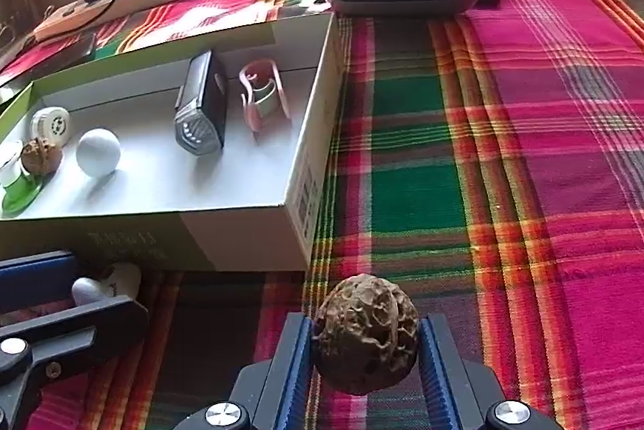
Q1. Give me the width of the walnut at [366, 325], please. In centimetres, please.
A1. 2.6

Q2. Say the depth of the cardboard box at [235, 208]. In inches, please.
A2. 5.5

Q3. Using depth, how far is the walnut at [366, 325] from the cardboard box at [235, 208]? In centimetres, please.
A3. 5.9

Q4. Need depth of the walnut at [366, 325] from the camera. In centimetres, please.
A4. 10.8

